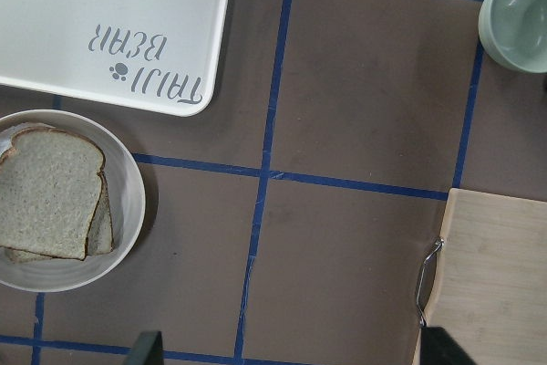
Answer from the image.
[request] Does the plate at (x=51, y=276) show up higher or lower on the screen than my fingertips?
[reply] higher
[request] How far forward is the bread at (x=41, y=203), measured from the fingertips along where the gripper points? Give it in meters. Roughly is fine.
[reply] about 0.31 m
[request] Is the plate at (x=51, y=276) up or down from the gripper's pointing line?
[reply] down
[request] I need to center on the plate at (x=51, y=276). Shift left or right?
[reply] left
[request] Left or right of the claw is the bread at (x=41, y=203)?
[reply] left
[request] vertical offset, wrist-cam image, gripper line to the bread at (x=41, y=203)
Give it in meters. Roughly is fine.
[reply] up by 0.01 m
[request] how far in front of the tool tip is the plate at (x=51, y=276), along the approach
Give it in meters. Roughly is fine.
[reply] about 0.32 m
